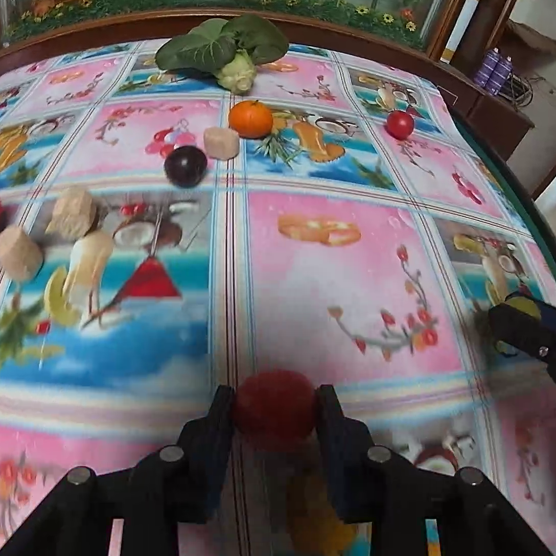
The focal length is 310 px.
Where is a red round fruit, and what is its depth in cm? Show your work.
Location: (273, 409)
Opposite edges: (232, 410), (314, 410)
Size in pixels = 314 - 232 = 82 px
Real size: about 2.8 cm
Distance from the camera = focal length * real size / size in pixels = 310 * 2.8 / 82 = 10.6 cm
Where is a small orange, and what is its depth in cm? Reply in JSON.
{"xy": [251, 119], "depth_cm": 20.1}
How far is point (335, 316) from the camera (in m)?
0.157
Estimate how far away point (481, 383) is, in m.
0.154
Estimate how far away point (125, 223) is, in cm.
16.2
